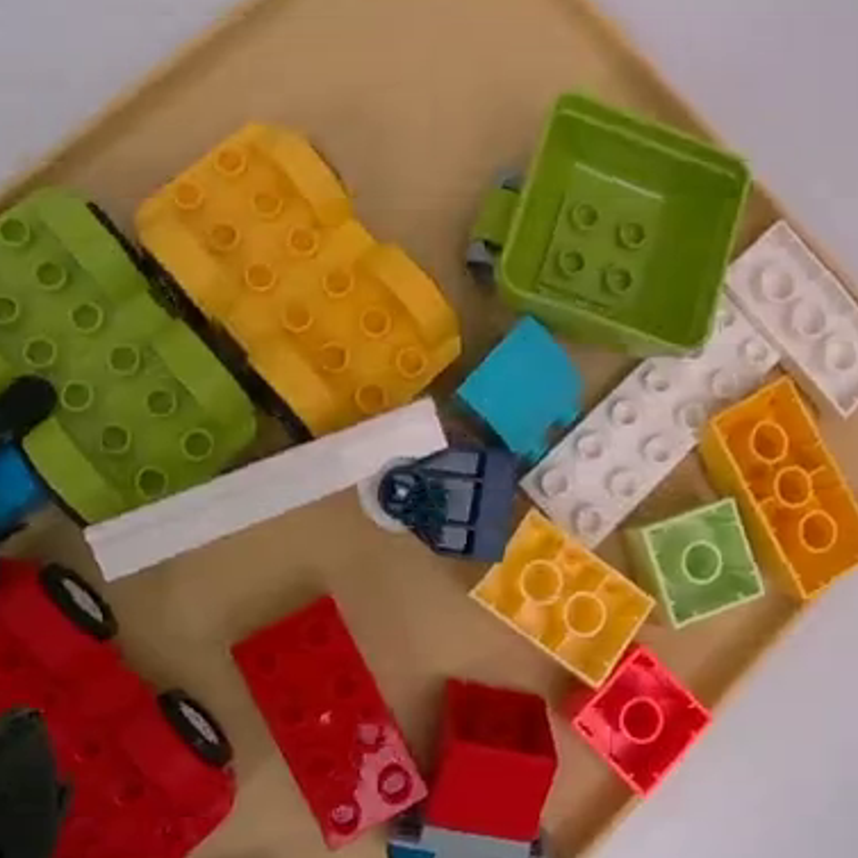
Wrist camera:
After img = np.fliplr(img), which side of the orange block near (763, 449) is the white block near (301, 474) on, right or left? right
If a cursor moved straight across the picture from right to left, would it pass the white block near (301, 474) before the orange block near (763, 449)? no
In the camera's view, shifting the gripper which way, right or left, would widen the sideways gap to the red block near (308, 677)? right
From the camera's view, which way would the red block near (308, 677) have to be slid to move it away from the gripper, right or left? left
